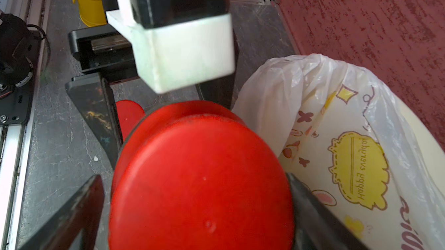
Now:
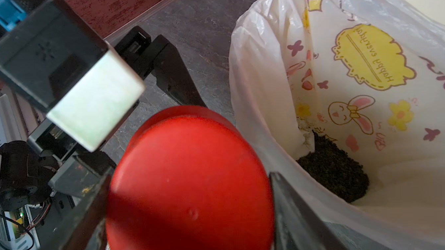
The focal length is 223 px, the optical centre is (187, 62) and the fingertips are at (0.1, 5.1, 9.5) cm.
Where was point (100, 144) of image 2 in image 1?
[165, 89]
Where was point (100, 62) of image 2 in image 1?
[216, 18]
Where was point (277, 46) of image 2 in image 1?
[298, 105]
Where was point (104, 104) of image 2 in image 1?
[195, 58]
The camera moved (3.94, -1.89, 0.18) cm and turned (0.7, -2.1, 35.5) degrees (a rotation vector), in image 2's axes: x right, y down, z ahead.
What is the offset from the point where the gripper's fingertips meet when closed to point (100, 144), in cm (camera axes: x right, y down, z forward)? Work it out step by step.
Match in image 1: (165, 89)
Lens distortion: small
Without the rotation = (165, 89) rotated by (-0.7, 2.1, -35.5) degrees = (193, 97)
Parallax in x = 193 - 100 = 93 px
Pixels from centre = 193 - 187 = 6 px
Depth = (focal length * move right - pixels from centre * move ahead) / parallax = (223 * 3.94 - 6 * 0.18) / 93 = (878.62 - 1.08) / 93 = 877.54 / 93 = 9.4 cm
Right of the camera ~ -3.7 cm
Down from the camera ~ 3.2 cm
Offset = (right, down, depth) - fingertips = (-3.7, 3.2, 9.4) - (0.1, 5.1, 9.5) = (-3.8, -1.9, -0.1) cm
Between the fingers? maybe
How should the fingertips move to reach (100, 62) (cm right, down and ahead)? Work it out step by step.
Match in image 1: (216, 18)
Lens distortion: small
Without the rotation = (216, 18) rotated by (-0.7, 2.1, -35.5) degrees = (194, 9)
Parallax in x = 194 - 100 = 94 px
Pixels from centre = 194 - 187 = 7 px
Depth = (focal length * move right - pixels from centre * move ahead) / parallax = (223 * 3.94 - 7 * 0.18) / 94 = (878.62 - 1.26) / 94 = 877.36 / 94 = 9.3 cm
Right of the camera = (x - centre x) * depth / focal length = (100 - 187) * 9.3 / 223 = -3.6 cm
Down from the camera = (y - centre y) * depth / focal length = (62 - 62) * 9.3 / 223 = 0.0 cm
Offset = (right, down, depth) - fingertips = (-3.6, 0.0, 9.3) - (0.1, 5.1, 9.5) = (-3.7, -5.1, -0.2) cm
Between the fingers? no
